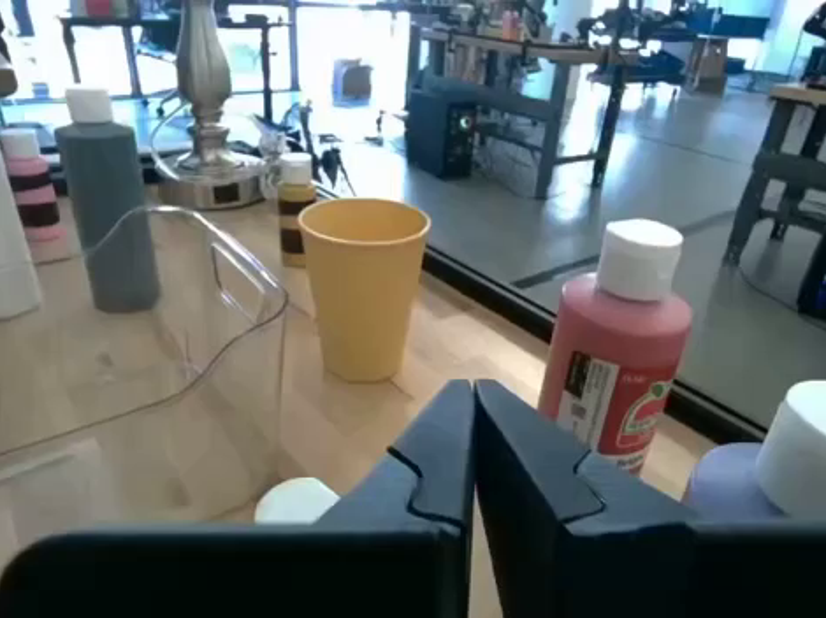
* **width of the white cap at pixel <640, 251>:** 2.6 centimetres
